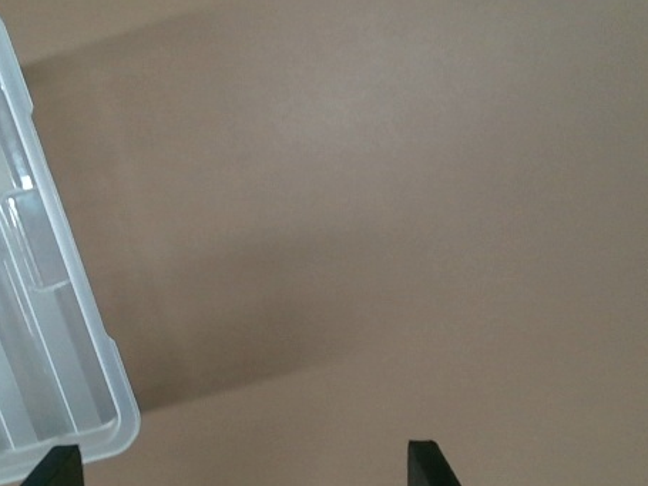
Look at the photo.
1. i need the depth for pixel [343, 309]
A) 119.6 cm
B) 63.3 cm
B
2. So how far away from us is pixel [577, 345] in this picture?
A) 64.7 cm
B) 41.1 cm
A
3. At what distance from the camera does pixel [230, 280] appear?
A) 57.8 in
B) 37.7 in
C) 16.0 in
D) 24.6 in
D
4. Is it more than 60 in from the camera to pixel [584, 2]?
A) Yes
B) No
B
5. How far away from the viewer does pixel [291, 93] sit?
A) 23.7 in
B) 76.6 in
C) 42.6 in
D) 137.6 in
A
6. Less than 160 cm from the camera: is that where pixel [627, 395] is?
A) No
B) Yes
B
